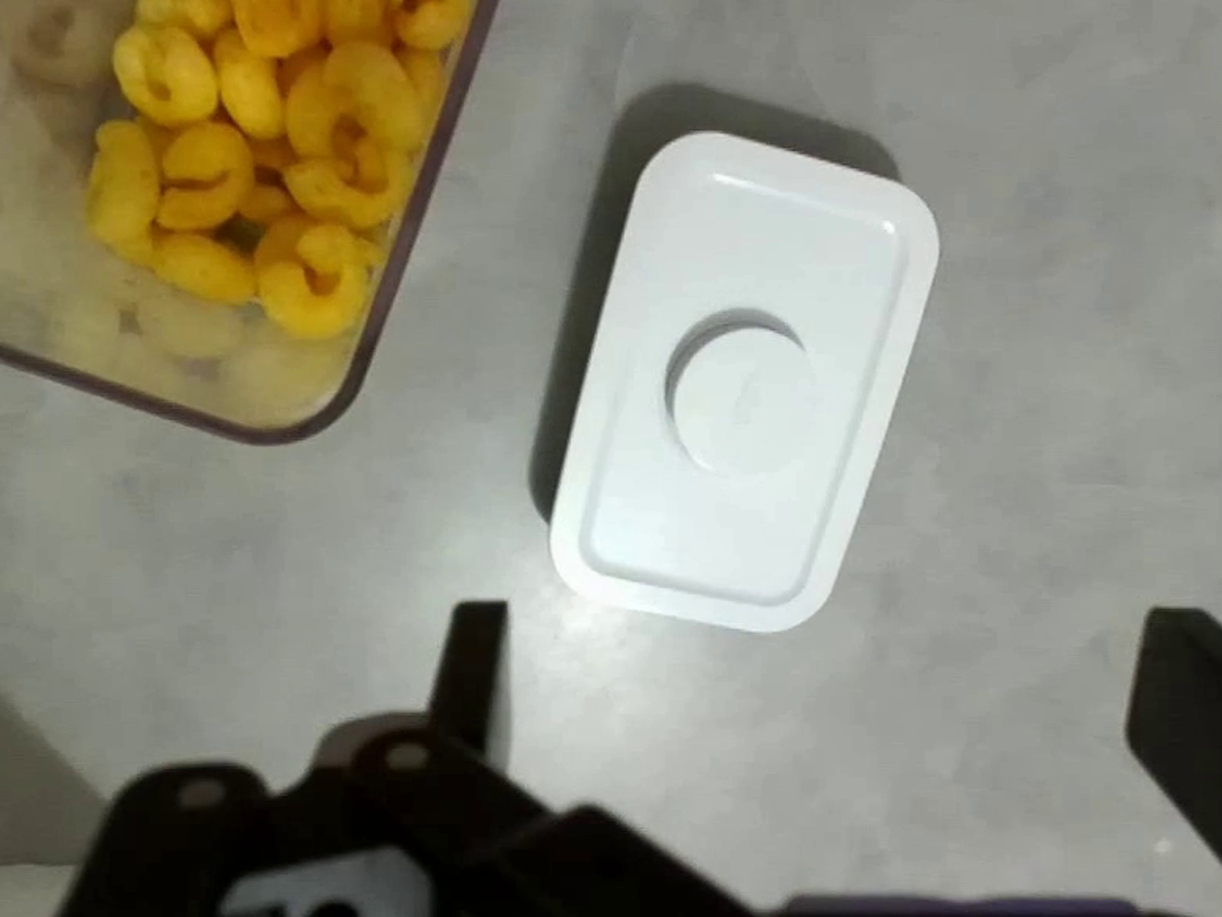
Question: When grasped by the same hand, would the white lid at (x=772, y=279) stick out further from the fingers than the round button at (x=744, y=389)?
Answer: Yes.

Question: Would a sticker reading 'bigger of the pair' be misplaced if it went on the white lid rather than the round button at (x=744, y=389)?
Answer: No.

